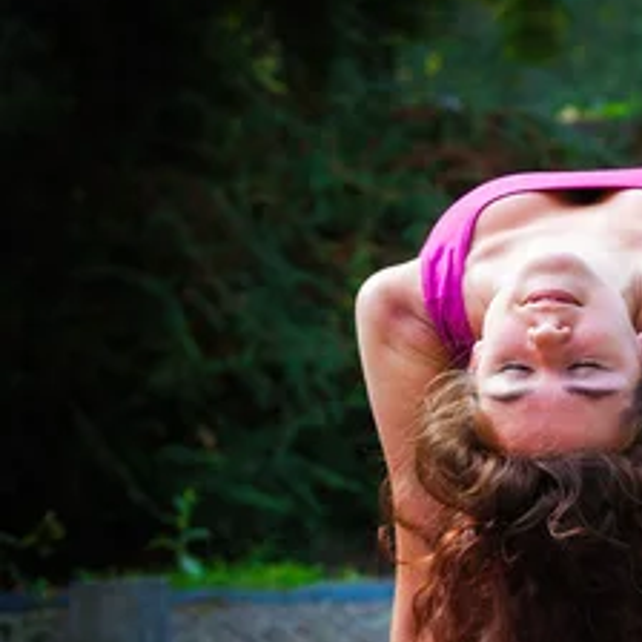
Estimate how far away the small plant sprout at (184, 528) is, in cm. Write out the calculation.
Edges: (191, 486), (181, 580)
Real size ≈ 37.9 cm
Size in pixels = √((191 − 181)² + (580 − 486)²) = 95 px
Focal length ≈ 2470 px
Depth = focal length × real size / size in pixels = 2470 × 37.9 / 95 = 985.4 cm
